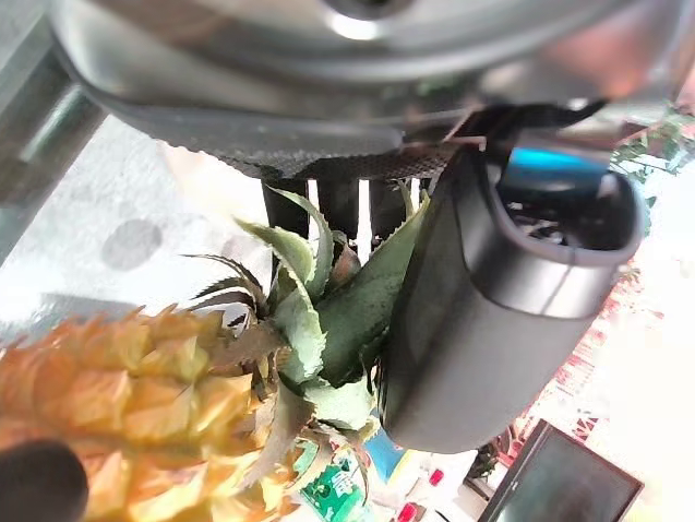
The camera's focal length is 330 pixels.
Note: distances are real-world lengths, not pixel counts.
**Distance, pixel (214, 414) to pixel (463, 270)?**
3.0 inches

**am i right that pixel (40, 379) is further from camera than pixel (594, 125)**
yes

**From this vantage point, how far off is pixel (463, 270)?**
2.1 inches

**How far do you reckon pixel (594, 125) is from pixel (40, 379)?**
5.3 inches

